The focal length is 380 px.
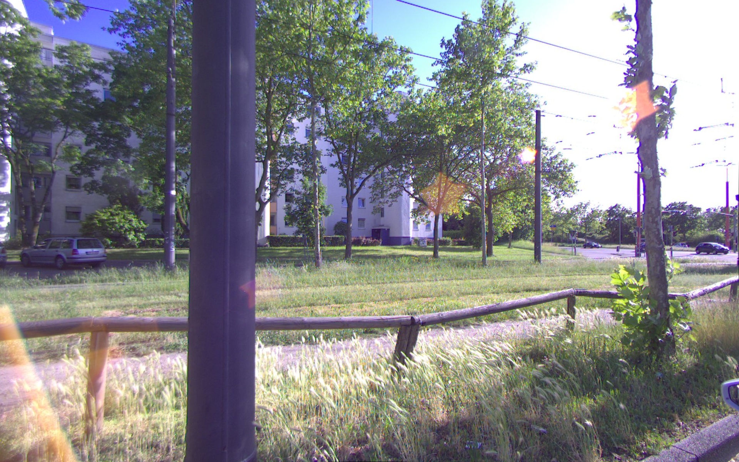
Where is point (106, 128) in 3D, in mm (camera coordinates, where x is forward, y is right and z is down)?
(26016, -18264, -6985)

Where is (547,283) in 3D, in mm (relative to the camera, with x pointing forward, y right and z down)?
(11200, 5192, 1418)

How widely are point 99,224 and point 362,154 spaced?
23052mm

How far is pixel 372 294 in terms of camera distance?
878 cm

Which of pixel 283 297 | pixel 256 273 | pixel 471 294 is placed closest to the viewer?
pixel 283 297

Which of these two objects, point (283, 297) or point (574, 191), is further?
point (574, 191)

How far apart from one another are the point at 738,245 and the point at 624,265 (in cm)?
2744

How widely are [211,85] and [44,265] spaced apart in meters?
21.9

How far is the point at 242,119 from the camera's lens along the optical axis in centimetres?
198

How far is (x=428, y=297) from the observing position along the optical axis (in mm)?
8518

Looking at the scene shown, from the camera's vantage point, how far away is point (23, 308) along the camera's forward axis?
6.27m

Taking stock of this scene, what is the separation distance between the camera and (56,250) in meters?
17.5

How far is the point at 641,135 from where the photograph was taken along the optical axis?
14.2ft

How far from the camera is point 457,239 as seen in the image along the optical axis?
2239 inches

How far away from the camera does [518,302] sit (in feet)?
25.6

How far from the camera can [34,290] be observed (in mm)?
8793

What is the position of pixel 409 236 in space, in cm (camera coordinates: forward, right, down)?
(5293, 522, 30)

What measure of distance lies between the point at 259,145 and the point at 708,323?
81.0 feet

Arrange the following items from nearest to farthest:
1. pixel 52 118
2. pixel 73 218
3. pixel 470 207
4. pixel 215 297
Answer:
pixel 215 297 < pixel 52 118 < pixel 73 218 < pixel 470 207

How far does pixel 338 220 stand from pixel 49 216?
2863 cm

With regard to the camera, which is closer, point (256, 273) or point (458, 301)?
point (458, 301)

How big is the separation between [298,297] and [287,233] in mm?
34151

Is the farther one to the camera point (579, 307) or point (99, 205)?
point (99, 205)
